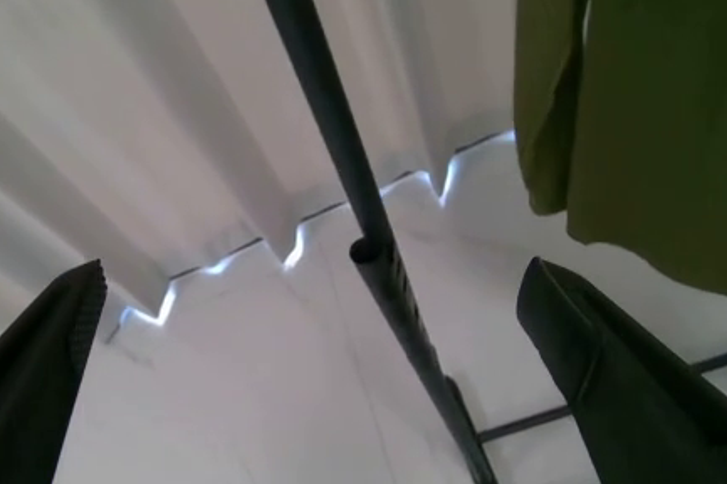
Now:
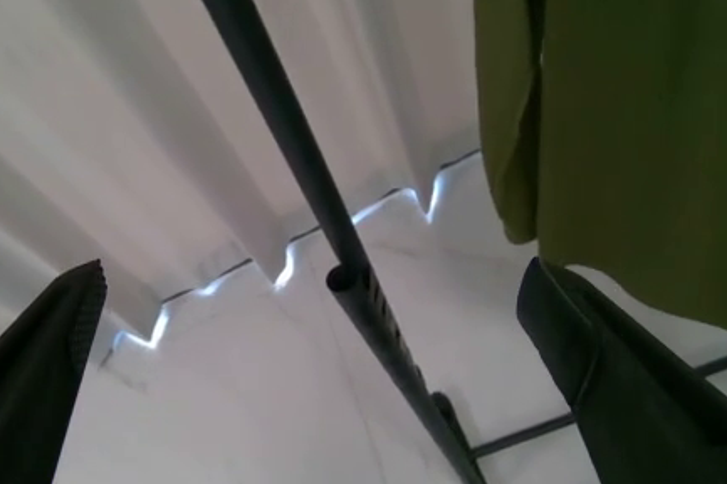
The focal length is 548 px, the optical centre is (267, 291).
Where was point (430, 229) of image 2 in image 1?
[444, 213]
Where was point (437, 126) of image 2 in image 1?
[454, 109]
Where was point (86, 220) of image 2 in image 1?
[97, 194]
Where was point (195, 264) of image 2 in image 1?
[204, 242]
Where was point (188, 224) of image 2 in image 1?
[199, 201]
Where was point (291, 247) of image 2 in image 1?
[301, 228]
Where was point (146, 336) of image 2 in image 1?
[154, 313]
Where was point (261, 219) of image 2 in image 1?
[272, 198]
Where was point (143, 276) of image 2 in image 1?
[152, 252]
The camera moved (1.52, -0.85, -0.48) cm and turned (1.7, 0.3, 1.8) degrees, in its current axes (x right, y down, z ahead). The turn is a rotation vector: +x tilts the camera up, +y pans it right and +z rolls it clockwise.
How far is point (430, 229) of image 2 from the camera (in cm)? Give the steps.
Same point in image 1: (444, 213)
Lens distortion: small
Without the rotation = (444, 213) rotated by (-1.7, -0.3, -1.8) degrees = (438, 224)
Disparity in x = 438 - 430 = 8 px, too small to triangulate
Depth by eye ≈ 132.0 cm
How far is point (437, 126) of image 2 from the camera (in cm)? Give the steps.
Same point in image 1: (454, 109)
Lens distortion: small
Without the rotation = (454, 109) rotated by (-1.7, -0.3, -1.8) degrees = (444, 122)
Disparity in x = 444 - 437 = 7 px, too small to triangulate
Depth by eye ≈ 123.1 cm
